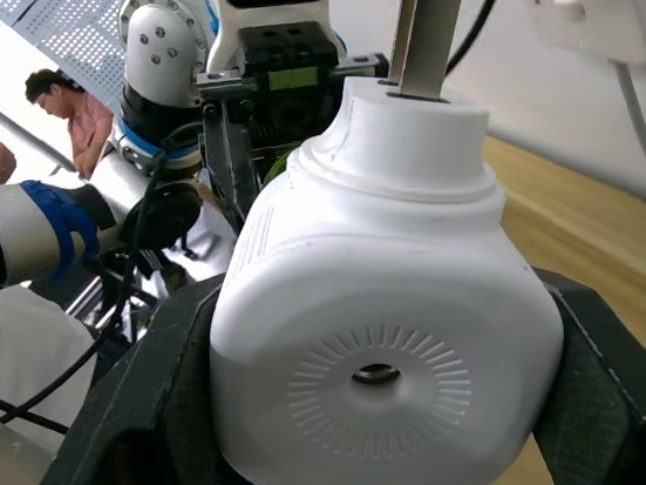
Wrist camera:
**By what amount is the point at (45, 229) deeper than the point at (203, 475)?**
About 22.8 centimetres.

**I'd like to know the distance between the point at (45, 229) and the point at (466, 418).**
About 30.8 centimetres.

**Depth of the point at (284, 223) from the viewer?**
About 7.1 centimetres.

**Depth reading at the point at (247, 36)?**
About 18.3 centimetres.

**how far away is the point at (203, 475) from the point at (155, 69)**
About 25.8 centimetres.

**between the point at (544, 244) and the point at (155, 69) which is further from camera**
The point at (544, 244).

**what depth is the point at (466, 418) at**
About 7.6 centimetres.

